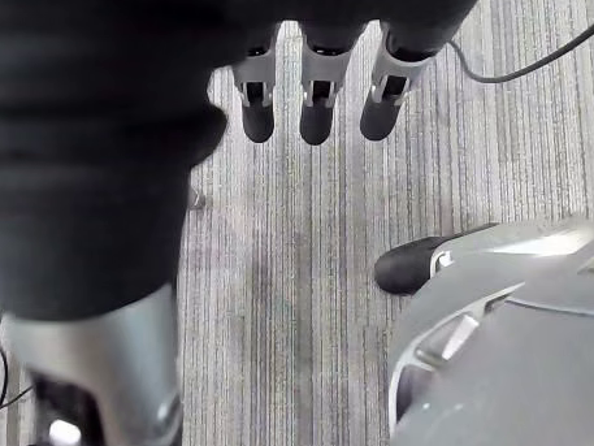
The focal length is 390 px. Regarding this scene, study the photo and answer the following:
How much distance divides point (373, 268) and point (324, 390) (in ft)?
0.630

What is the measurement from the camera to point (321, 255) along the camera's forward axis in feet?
1.972

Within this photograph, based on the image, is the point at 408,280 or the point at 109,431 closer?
the point at 109,431

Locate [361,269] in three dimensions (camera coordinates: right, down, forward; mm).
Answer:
(93, 68, 590)

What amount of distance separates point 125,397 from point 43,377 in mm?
15

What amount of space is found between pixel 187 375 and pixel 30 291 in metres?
0.630

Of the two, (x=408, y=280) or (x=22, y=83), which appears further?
(x=408, y=280)

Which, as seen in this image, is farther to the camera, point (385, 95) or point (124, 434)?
point (385, 95)

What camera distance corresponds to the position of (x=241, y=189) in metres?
0.631

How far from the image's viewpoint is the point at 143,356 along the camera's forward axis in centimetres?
7.0

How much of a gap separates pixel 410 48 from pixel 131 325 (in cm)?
9.5

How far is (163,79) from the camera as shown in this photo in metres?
0.049

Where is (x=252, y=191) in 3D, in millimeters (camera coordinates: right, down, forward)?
(-72, -50, 627)

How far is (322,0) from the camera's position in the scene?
2.66 inches

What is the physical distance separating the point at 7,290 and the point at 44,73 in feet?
0.120

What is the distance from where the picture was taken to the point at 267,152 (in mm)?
627

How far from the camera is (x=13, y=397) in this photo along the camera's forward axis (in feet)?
2.243

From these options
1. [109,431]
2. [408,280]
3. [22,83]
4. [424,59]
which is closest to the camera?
[22,83]

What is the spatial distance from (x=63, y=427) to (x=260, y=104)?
0.140m

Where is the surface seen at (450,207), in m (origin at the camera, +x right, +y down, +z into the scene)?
(0.211, -0.022, 0.576)

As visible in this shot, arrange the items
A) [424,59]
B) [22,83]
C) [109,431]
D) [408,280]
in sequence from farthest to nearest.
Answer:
1. [408,280]
2. [424,59]
3. [109,431]
4. [22,83]

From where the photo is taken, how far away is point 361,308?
586 mm

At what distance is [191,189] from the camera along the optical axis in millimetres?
647
